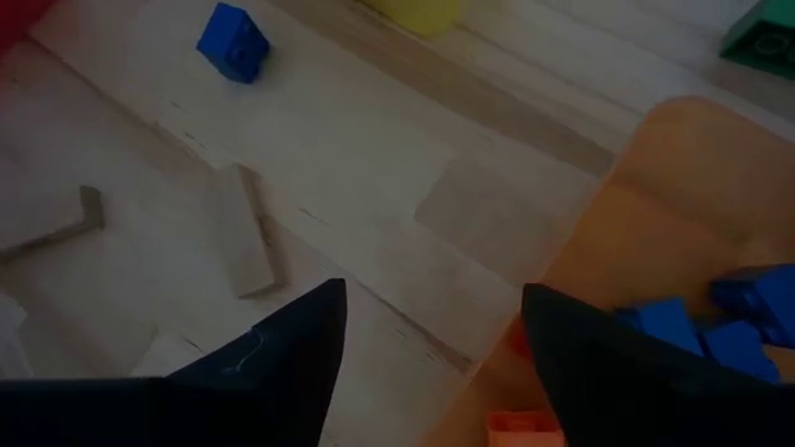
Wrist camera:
The blue brick at x=754, y=292 would fall on which page of a book spread, left or right, if the image is printed as-is? Format: JSON
Answer: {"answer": "right"}
If the image were flipped left-to-right, on which side of the small blue block at x=232, y=45 would the blue brick at x=754, y=292 be, right or left? Format: JSON
Answer: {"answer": "left"}
Suppose a hand presses on the camera-view left side of the small blue block at x=232, y=45 and shoves it sideways; will the small blue block at x=232, y=45 go toward the gripper or away from the gripper? Format: JSON
Answer: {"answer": "toward the gripper"}
A graduated filter darkens the photo progressively toward its bottom edge. Which of the small blue block at x=232, y=45 or the blue brick at x=754, y=292 gets darkened more? Format: JSON
Answer: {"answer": "the blue brick"}
